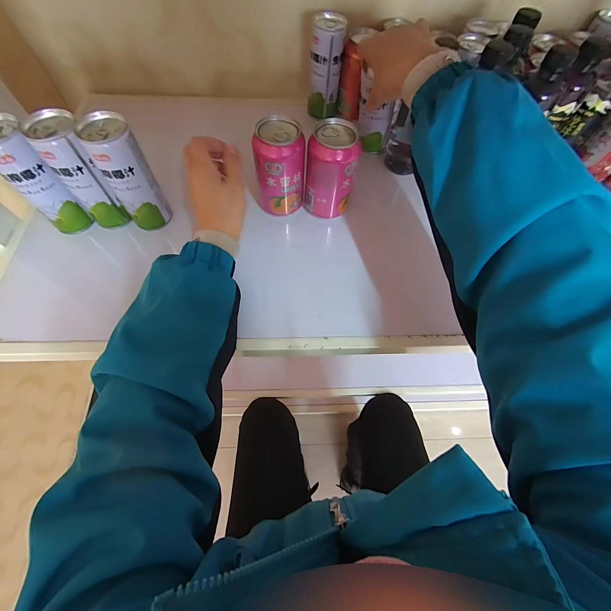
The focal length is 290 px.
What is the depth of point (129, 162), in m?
0.338
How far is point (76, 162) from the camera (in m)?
0.336
